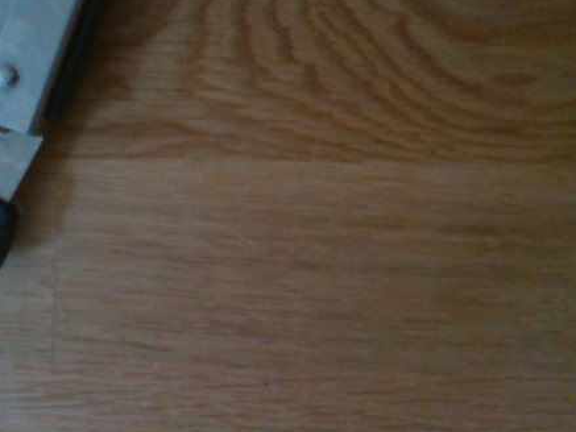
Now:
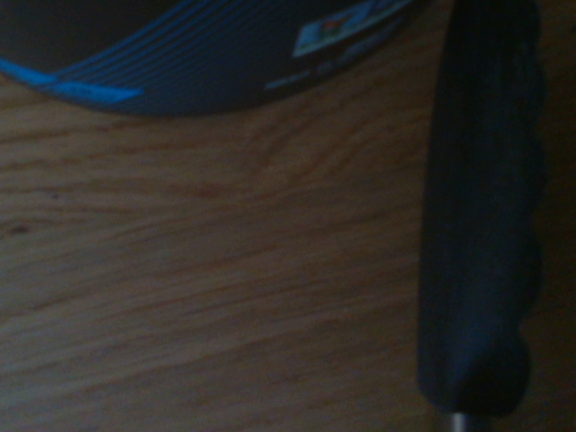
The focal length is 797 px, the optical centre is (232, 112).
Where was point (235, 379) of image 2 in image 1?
out of view
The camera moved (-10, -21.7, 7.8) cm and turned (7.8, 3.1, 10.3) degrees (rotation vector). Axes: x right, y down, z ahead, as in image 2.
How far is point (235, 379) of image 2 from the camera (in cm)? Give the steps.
In image 1: out of view, so can't triangulate
Estimated depth ≈ 13.7 cm
